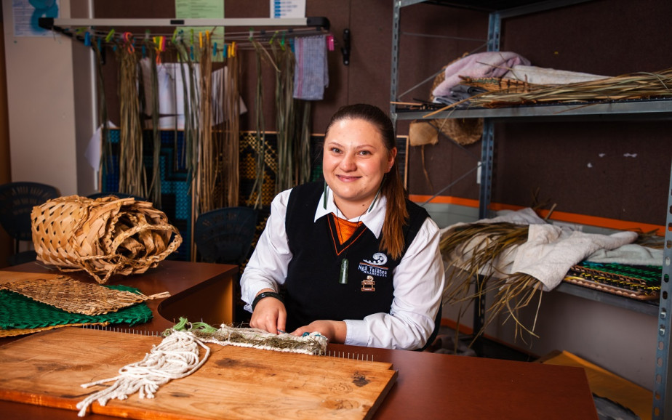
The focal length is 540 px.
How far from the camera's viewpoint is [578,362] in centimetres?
269

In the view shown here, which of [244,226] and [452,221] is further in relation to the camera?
[452,221]

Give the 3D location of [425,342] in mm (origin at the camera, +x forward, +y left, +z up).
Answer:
(1667, -274, -408)

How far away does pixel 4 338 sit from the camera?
1295 millimetres

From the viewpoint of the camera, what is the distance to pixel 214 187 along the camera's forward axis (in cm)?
361

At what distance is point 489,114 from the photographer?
2393mm

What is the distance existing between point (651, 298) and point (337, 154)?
122 centimetres

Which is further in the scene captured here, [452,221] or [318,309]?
[452,221]

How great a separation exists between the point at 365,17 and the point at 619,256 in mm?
2227

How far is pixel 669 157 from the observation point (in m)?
2.44

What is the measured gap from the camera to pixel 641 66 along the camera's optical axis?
2.50 meters

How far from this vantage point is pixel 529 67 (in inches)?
96.1

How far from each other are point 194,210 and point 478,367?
2866 mm

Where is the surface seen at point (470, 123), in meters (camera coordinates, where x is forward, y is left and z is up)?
(3.27, -0.81, 0.52)

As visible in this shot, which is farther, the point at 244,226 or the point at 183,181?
the point at 183,181

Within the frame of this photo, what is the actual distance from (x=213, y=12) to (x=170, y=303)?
2780mm

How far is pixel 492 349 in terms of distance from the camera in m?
3.23

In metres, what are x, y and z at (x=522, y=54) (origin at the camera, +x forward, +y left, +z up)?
(3.03, -1.04, 0.87)

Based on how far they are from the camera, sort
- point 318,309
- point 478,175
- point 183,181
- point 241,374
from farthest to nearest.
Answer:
point 183,181, point 478,175, point 318,309, point 241,374

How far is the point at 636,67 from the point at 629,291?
117cm

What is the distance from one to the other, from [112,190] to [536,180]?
287 centimetres

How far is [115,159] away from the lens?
3967mm

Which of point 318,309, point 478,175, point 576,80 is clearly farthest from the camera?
point 478,175
